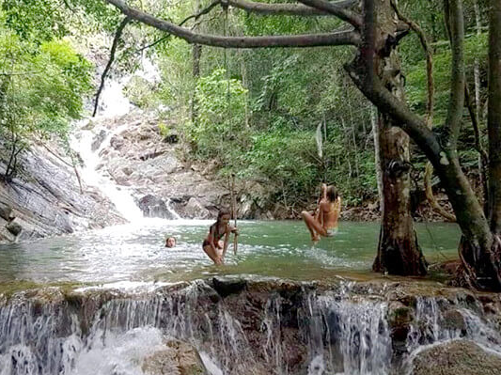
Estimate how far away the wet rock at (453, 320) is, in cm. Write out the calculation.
Endpoints: (441, 320), (465, 320)
Actual size ~ 25.8 cm
Size in the image = 465 - 441 = 24 px
Focal length ~ 440 px
Depth = focal length * actual size / size in the image = 440 * 25.8 / 24 = 473.0 cm
